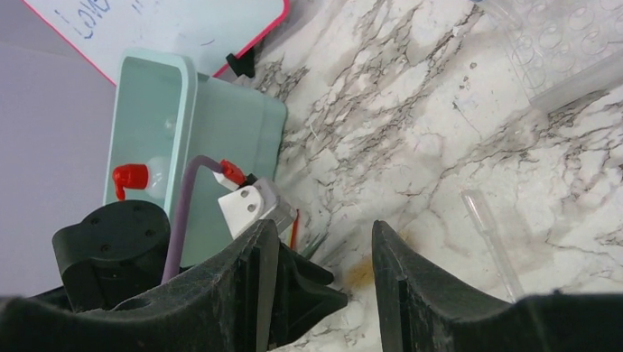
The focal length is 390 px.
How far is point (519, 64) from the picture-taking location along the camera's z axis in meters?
0.290

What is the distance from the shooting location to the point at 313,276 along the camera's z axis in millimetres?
400

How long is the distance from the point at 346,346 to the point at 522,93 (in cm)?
30.1

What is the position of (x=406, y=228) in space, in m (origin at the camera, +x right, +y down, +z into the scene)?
(0.090, 0.050, 0.362)

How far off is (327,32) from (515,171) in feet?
0.869

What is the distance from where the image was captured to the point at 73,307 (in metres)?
0.257

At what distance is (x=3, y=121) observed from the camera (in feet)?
2.557

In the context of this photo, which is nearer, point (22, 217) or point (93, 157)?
point (22, 217)

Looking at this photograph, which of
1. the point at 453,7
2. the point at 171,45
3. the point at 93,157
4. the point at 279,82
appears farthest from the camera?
the point at 93,157

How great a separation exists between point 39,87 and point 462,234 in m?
0.893

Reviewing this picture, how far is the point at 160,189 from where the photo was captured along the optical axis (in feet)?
1.749

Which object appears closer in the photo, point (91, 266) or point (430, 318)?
point (430, 318)

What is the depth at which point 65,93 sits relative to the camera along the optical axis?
34.27 inches

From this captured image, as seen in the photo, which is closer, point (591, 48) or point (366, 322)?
point (591, 48)

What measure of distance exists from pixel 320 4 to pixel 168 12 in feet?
0.706

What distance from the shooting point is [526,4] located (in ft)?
0.942

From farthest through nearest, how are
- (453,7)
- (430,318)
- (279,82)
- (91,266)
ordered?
(279,82) → (453,7) → (91,266) → (430,318)

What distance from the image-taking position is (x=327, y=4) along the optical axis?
451mm

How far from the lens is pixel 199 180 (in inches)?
16.53

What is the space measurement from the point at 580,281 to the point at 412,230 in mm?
139

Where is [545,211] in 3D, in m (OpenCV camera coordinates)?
(0.171, 0.026, 0.273)

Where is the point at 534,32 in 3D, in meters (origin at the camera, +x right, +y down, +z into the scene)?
(0.168, -0.108, 0.282)

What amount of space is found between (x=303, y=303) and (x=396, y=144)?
172mm
